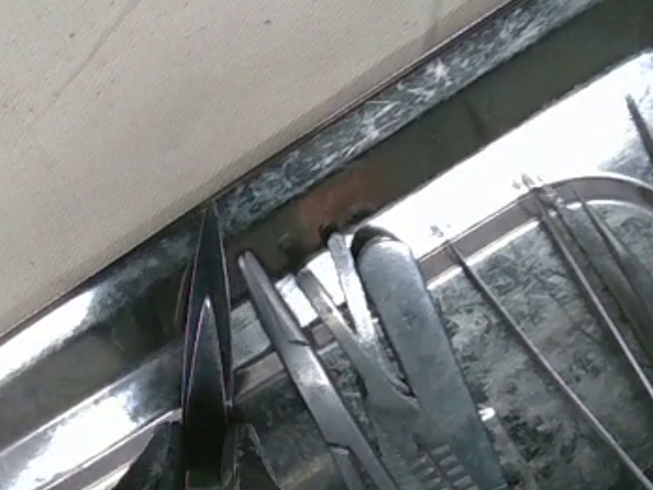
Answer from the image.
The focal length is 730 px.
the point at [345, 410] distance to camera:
15 cm.
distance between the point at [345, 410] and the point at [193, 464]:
4 cm.
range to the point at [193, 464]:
13 cm.
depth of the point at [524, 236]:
14 cm.
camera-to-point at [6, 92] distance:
13 cm.
